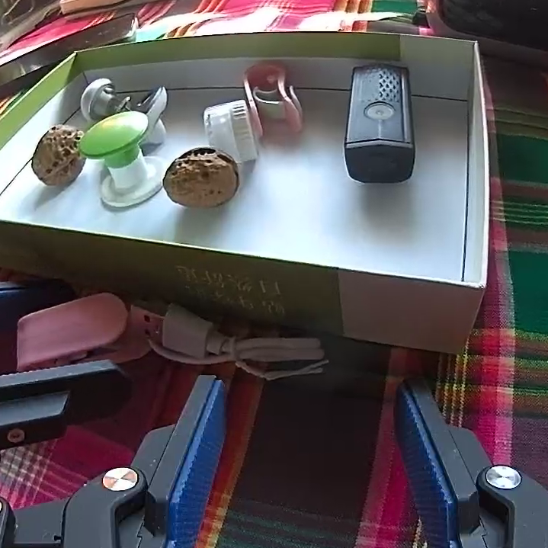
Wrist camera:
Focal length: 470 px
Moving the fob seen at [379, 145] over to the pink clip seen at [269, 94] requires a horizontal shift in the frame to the left.
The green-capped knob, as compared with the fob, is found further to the left in the image.
